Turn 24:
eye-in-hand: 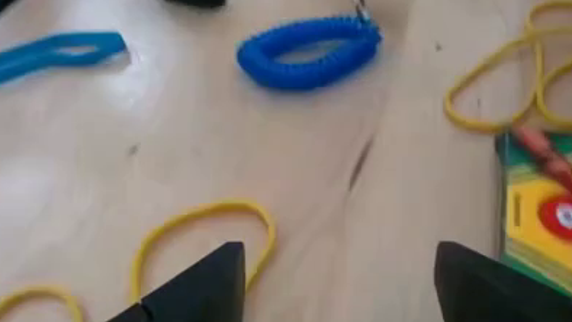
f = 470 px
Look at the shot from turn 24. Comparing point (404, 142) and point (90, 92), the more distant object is point (90, 92).
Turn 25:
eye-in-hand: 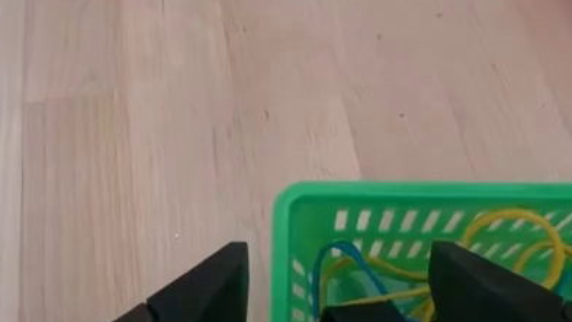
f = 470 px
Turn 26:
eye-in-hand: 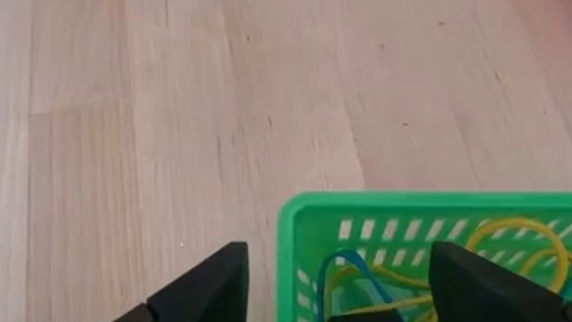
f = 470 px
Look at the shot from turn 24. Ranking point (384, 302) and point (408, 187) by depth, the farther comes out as point (408, 187).
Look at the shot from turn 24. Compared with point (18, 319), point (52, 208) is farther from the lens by 1.2 inches.
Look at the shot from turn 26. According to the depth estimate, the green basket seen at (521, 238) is 5.8 inches from the camera.
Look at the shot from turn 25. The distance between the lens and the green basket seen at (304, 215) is 5.4 inches.
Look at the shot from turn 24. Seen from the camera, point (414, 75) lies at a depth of 7.7 inches.
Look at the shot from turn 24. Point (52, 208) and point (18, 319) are 1.7 inches apart.
